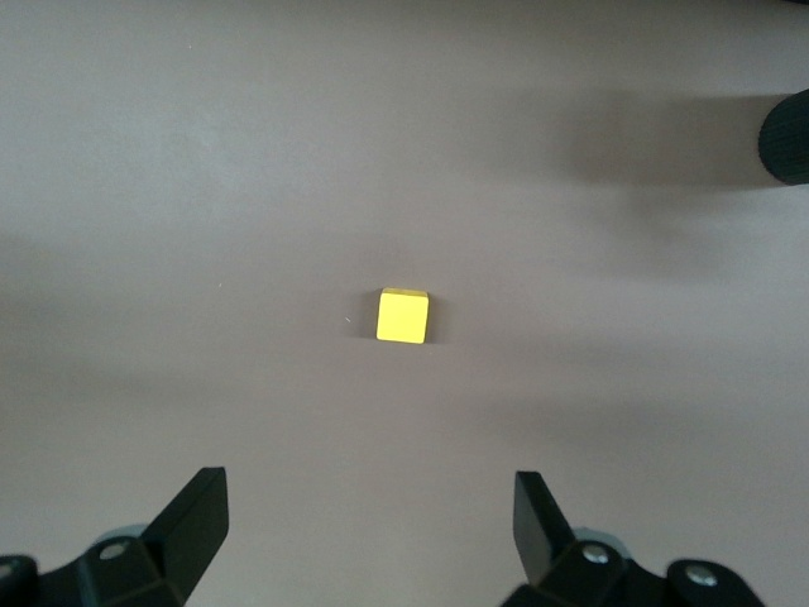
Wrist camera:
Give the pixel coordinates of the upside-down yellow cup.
not visible
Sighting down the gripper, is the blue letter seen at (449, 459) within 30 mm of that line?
no blue letter visible
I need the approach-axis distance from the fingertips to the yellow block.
354 mm
